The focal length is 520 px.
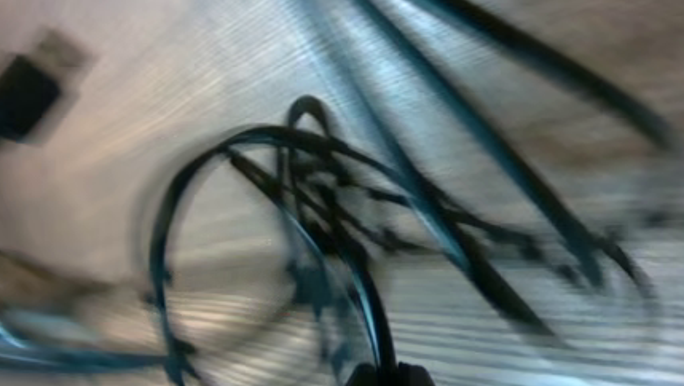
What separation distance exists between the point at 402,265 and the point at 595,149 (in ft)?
0.34

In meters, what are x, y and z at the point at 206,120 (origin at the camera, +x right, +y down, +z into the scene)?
(-0.083, -0.045, 0.330)

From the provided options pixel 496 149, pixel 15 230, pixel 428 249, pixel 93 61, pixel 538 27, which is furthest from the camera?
pixel 15 230

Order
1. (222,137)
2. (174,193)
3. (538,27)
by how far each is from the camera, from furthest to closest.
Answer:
(174,193)
(222,137)
(538,27)

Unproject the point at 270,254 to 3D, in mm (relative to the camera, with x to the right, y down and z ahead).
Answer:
(-42, 37, 313)

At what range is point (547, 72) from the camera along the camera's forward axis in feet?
0.55

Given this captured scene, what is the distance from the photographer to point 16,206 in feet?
2.42

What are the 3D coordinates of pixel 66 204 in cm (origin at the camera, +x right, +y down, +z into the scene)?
(-29.2, 1.3, 58.1)

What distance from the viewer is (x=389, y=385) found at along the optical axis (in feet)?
0.29

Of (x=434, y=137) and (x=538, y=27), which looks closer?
(x=538, y=27)

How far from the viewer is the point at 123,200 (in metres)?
0.46

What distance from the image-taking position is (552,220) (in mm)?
177

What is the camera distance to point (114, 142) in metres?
0.44

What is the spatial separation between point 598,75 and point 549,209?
0.05 m

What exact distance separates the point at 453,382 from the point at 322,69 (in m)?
0.16

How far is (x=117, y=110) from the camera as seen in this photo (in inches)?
16.64

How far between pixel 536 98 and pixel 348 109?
0.09 meters

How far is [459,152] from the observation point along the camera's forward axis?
19.9 cm

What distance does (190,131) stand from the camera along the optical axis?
1.141 feet

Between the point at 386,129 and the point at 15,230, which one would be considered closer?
the point at 386,129

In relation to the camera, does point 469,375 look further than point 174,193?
No

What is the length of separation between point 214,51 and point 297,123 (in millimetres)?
78

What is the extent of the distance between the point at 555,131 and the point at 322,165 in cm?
12.1
